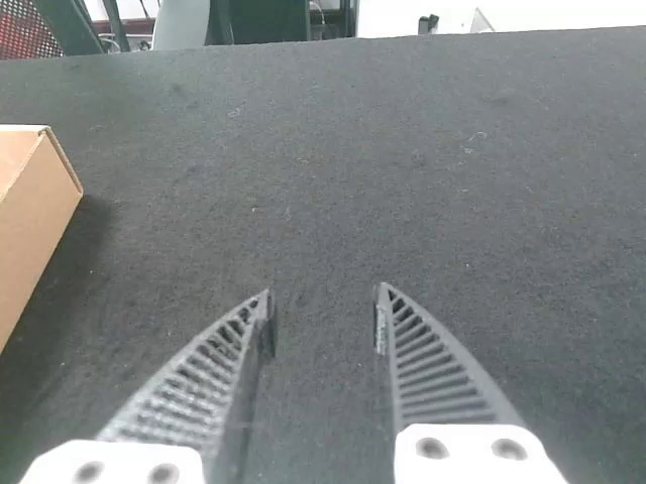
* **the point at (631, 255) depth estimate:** 9.8 in.
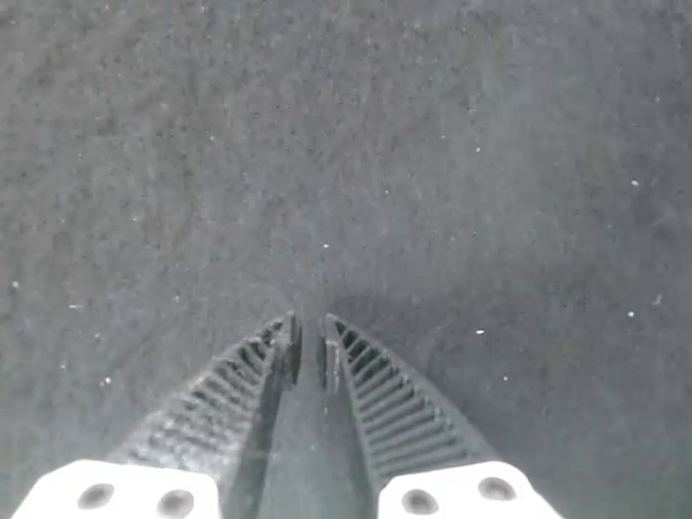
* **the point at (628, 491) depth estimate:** 5.2 in.
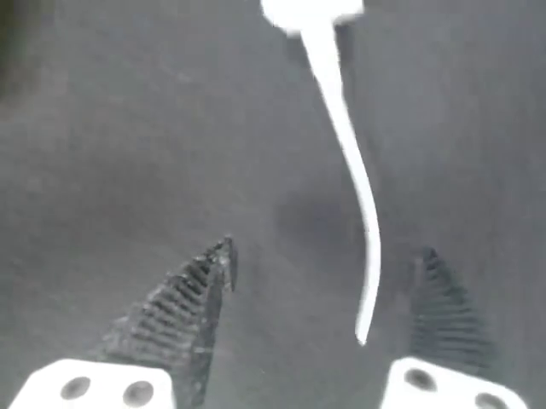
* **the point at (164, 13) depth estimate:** 5.1 in.
